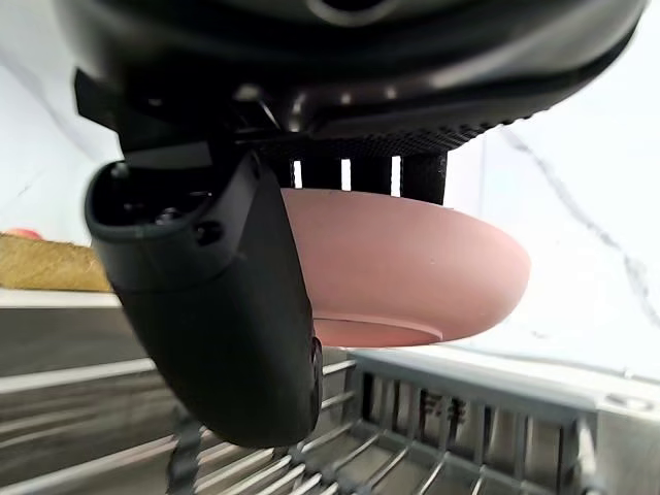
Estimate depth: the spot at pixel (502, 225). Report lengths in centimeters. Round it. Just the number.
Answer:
42
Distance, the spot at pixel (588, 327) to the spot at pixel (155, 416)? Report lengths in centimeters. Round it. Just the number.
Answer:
45
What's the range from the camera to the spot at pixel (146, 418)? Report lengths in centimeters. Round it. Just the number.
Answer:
23
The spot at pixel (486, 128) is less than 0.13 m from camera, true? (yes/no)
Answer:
yes
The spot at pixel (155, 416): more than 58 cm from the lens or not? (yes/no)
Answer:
no
